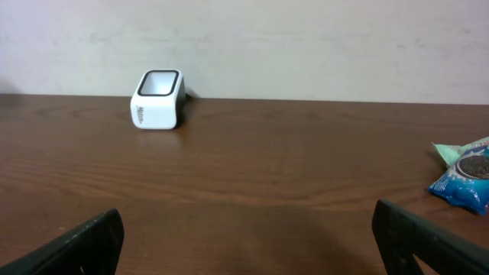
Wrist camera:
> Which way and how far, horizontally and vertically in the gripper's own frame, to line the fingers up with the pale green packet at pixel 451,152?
12.5 inches to the right; 4.2 inches down.
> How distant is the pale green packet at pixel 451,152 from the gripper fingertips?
16.7 inches.
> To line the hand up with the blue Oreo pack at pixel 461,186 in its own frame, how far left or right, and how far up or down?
10.8 inches to the right; 4.6 inches down.
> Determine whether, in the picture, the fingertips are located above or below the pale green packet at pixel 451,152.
Below.
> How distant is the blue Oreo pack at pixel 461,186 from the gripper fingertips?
13.9 inches.
